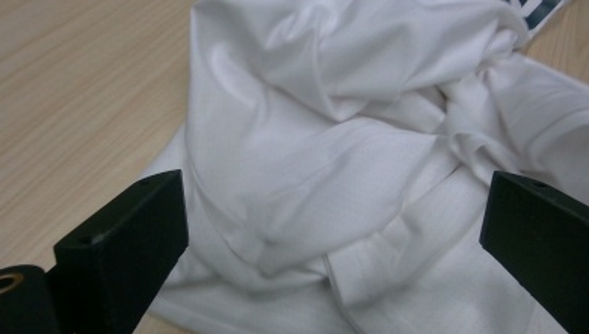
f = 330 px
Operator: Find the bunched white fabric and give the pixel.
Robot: (x=340, y=154)
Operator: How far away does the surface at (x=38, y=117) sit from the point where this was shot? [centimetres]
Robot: About 17.7cm.
